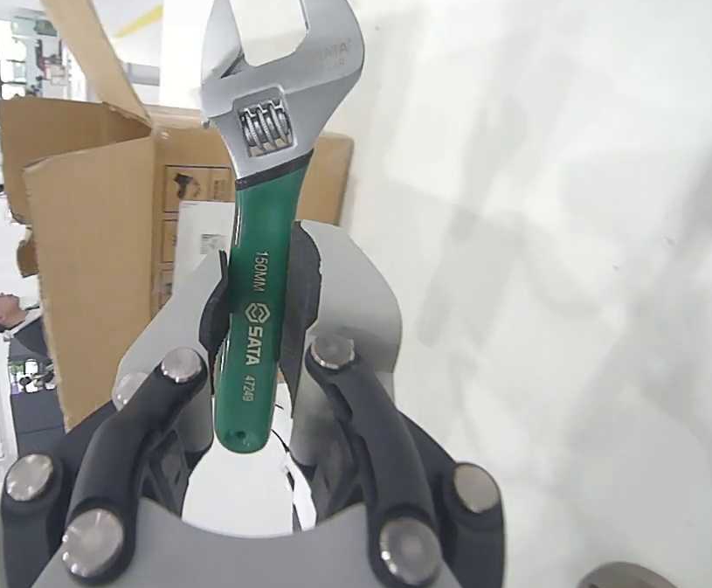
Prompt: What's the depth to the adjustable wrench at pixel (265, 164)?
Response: 10.6cm

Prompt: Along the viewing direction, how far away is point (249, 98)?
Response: 10.1cm

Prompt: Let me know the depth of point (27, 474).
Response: 6.1cm

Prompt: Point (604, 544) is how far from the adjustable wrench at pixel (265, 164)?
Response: 23.4cm

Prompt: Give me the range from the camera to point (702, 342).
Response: 18.0cm

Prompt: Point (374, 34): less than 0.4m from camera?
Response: yes

